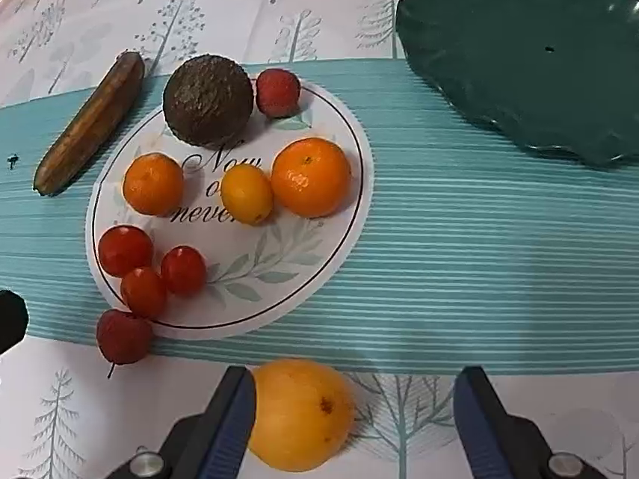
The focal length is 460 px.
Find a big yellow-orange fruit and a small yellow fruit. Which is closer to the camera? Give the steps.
Big yellow-orange fruit: at (305, 402), depth ~ 18.2 cm
Small yellow fruit: at (247, 193), depth ~ 25.0 cm
Compare the depths: 18.2 < 25.0
Closer to the camera: big yellow-orange fruit
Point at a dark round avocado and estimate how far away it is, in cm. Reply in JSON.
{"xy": [209, 92], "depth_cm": 25.3}
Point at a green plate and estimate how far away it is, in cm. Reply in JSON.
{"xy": [533, 48], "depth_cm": 30.6}
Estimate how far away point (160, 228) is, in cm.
27.7
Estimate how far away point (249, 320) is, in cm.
24.6
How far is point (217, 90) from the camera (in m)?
0.254
